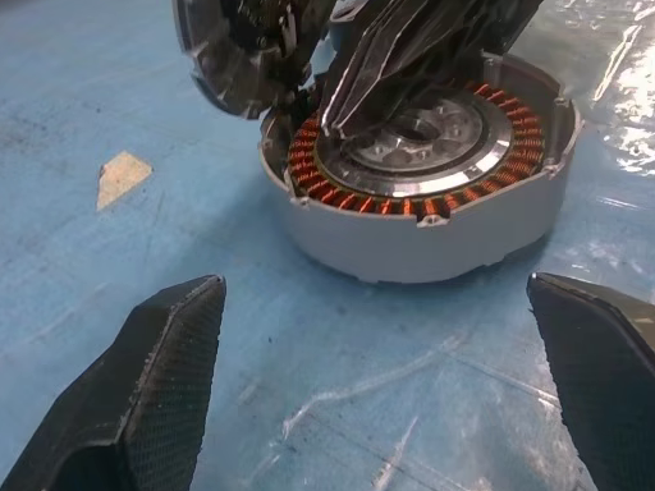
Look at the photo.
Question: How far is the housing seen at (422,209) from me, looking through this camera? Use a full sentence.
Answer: The housing seen at (422,209) appears at a camera distance of 0.134 meters.

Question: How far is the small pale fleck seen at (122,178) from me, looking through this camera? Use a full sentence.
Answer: The small pale fleck seen at (122,178) appears at a camera distance of 0.204 meters.

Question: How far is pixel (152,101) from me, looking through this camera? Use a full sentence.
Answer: Pixel (152,101) appears at a camera distance of 0.252 meters.

